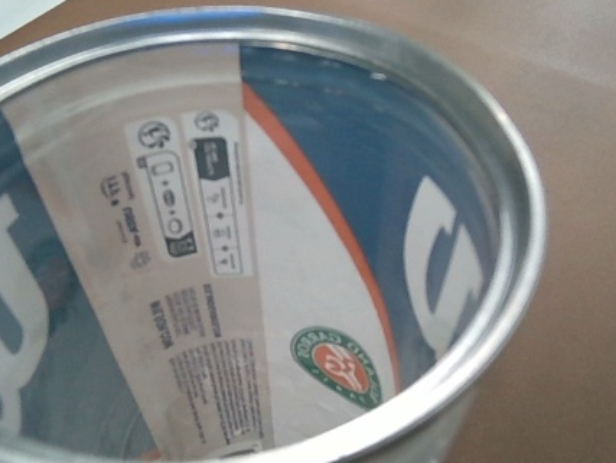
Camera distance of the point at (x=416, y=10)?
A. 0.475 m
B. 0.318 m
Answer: A
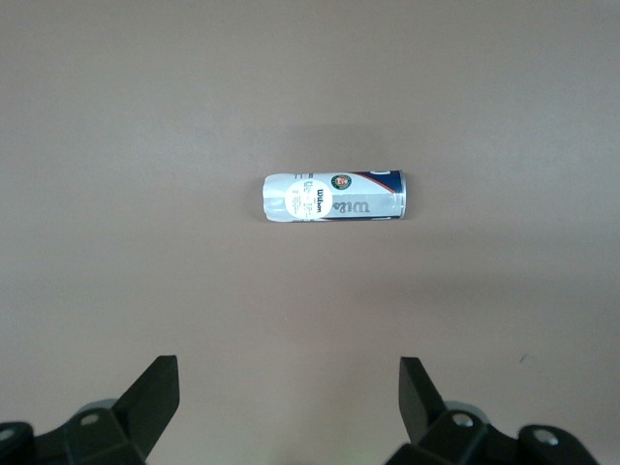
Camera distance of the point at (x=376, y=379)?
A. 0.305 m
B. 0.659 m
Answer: B
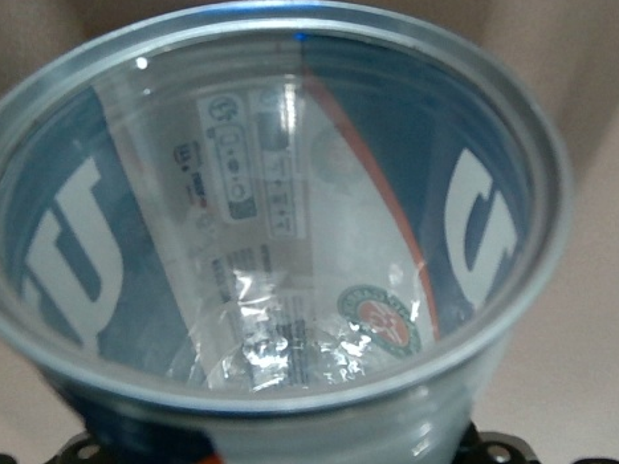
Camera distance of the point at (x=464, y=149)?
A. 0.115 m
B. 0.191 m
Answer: A
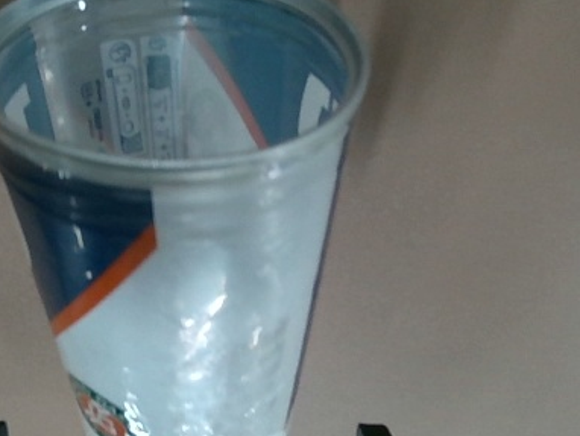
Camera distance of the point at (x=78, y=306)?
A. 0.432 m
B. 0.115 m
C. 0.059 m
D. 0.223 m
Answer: B
